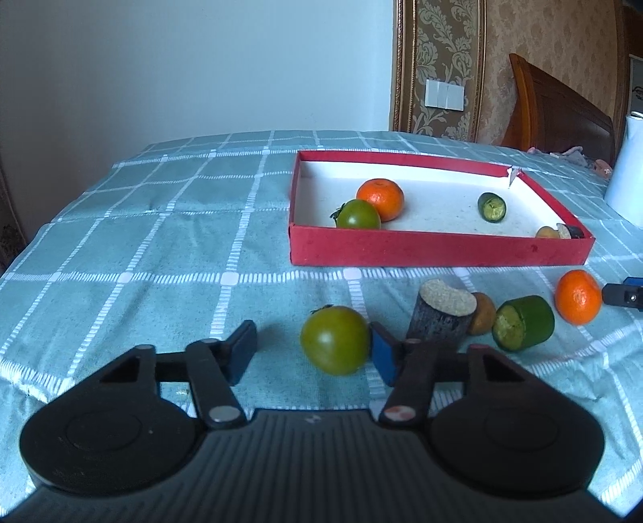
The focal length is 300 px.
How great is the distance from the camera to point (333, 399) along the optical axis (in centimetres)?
13.7

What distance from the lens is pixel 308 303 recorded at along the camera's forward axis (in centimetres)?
19.3

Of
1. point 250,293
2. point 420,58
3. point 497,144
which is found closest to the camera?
point 250,293

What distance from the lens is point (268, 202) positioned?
315 millimetres

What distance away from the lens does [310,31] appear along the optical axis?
2.202 ft

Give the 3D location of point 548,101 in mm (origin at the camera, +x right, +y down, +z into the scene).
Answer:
(1085, -700, 917)

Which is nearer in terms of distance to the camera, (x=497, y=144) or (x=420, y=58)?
(x=420, y=58)

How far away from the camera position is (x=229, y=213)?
29.4 centimetres

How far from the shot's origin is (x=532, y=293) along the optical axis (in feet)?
0.65

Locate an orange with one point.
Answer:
[577,302]

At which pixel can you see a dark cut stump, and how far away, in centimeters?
[440,316], 14.2 centimeters

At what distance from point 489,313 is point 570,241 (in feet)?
0.49

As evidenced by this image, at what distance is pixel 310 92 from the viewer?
0.78m

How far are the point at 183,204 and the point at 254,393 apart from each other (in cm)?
24.1

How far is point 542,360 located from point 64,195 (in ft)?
3.56

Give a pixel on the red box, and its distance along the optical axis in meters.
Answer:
(437, 251), 0.212 meters

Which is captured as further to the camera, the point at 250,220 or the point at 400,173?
the point at 400,173

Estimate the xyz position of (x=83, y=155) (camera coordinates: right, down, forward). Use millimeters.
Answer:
(-664, -286, 644)

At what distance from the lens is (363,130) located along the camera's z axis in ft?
2.92

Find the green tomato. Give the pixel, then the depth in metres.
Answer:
[335, 340], 0.134 metres

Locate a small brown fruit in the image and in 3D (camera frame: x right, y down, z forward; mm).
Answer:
[484, 314], at (104, 36, 157)

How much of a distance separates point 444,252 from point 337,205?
12.6 centimetres
